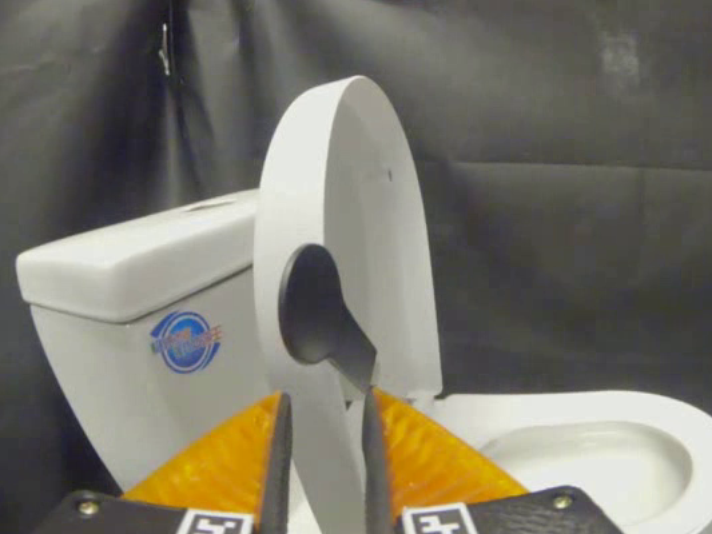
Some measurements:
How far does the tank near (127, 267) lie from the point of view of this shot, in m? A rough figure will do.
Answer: 0.19 m
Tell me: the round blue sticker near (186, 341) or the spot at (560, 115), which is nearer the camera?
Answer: the round blue sticker near (186, 341)
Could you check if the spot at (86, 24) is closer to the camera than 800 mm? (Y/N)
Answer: Y
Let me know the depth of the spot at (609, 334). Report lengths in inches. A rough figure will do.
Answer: 26 in
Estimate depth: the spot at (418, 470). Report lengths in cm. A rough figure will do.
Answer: 10 cm
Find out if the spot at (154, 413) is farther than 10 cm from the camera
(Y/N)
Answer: Y
